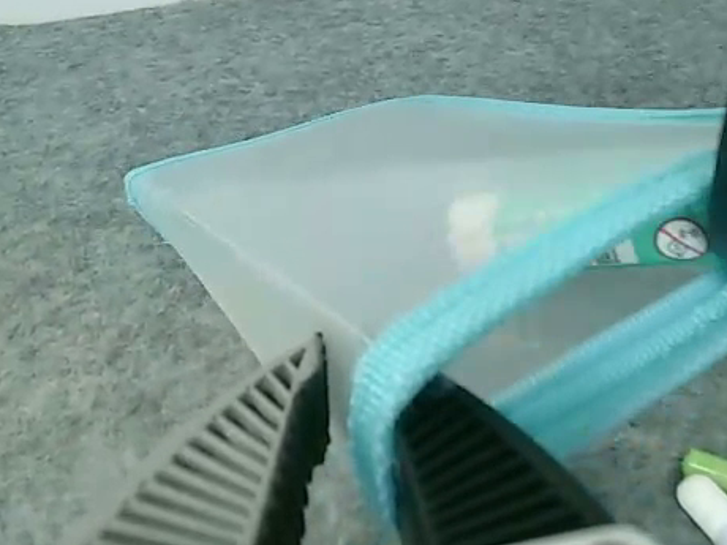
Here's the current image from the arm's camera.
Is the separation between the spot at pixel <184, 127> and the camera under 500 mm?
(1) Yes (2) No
1

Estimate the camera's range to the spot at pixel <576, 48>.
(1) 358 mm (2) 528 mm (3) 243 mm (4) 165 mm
1

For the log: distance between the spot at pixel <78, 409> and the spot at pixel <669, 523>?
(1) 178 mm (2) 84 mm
1

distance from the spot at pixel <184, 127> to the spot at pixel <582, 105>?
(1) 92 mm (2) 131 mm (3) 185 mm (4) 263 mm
3

